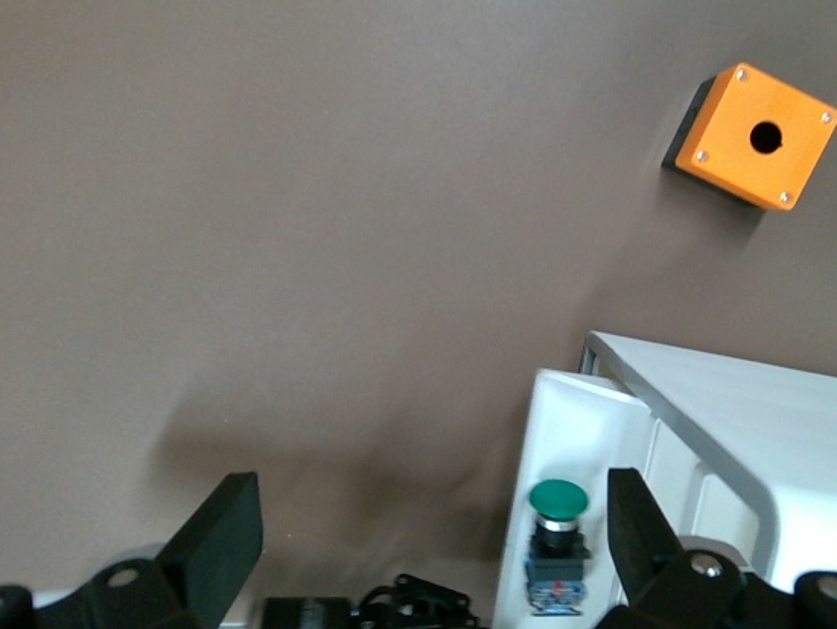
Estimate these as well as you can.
What's the along-axis gap between the gripper tips and the green button seen at <557, 500> (centimeters)?

19.9cm

What's the along-axis gap between the gripper tips and the orange box seen at <754, 140> (centimeters)?

24.0cm

Up or down relative to the camera picture to get the arm pointing at the orange box seen at <754, 140>?

up

which way to nudge the arm for the green button seen at <557, 500>, left or right

right

In camera terms, does the TCP go up or down to point at the green button seen at <557, 500>?

down

how far is the orange box seen at <754, 140> off the gripper centerline, left or right (centimeters)?

right by 20.1cm

